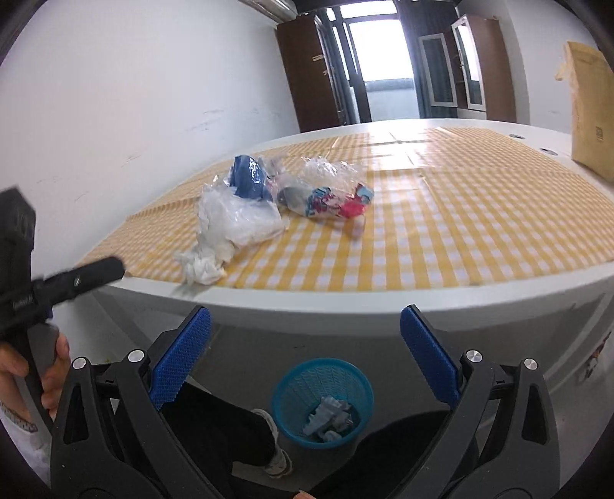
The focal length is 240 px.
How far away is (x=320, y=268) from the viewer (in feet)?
0.646

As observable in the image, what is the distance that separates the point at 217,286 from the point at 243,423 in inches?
19.51

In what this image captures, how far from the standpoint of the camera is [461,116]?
7.130 ft

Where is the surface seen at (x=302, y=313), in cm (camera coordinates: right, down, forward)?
(-0.3, 4.9, 16.3)

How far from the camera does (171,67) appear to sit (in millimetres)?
763

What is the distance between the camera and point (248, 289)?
7.70 inches

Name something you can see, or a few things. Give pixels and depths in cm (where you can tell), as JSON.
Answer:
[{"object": "brown paper bag", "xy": [592, 111]}, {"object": "yellow checked tablecloth", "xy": [441, 230], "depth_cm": 20.1}, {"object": "blue wrapper", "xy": [247, 178], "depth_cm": 29.1}, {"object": "white plastic bag", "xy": [234, 222], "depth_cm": 22.5}, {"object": "blue basket", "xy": [322, 399], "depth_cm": 69.1}]

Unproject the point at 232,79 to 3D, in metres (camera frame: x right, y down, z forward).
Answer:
(-0.488, -1.093, 1.237)

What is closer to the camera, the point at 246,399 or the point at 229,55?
the point at 246,399

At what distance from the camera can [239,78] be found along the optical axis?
4.287 ft

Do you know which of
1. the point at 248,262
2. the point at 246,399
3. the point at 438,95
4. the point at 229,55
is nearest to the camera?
the point at 248,262

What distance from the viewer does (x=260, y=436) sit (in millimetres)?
481

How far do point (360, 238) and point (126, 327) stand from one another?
0.688 metres

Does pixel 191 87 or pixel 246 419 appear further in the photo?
pixel 191 87

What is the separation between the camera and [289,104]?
2121 millimetres

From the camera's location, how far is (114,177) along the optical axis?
23.88 inches

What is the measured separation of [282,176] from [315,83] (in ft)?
7.616

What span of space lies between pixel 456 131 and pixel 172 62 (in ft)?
4.209
